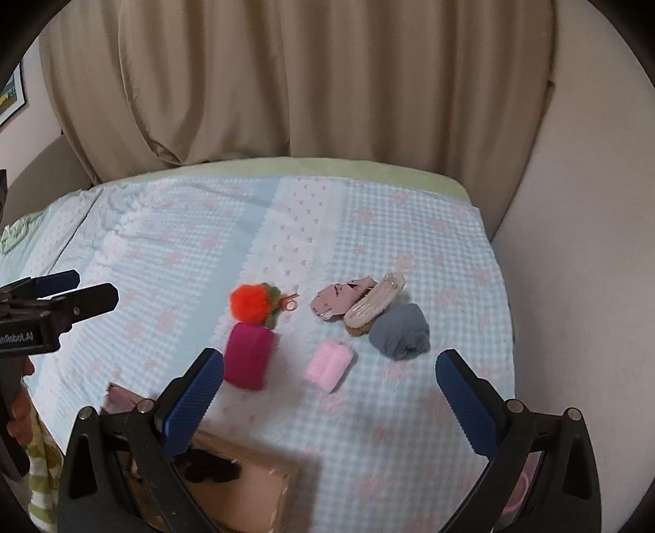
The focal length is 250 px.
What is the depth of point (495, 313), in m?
0.382
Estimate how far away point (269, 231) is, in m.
0.532
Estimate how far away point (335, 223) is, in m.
0.536
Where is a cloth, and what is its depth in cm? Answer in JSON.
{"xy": [401, 333], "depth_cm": 32.5}
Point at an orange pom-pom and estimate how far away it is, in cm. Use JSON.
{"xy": [251, 306], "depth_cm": 38.4}
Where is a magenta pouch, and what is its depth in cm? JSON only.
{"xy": [249, 348], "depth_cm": 34.4}
